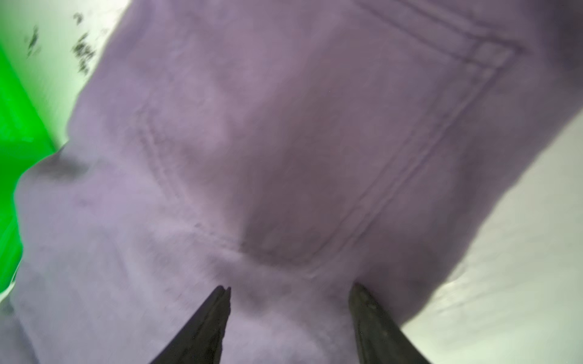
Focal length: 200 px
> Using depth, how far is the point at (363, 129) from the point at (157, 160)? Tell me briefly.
Roughly 0.106 meters.
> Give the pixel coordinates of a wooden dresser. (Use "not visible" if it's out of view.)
not visible
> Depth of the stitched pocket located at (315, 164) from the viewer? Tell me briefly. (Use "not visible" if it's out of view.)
I'd estimate 0.102 meters.
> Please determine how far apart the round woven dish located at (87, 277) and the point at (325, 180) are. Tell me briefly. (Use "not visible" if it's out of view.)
not visible
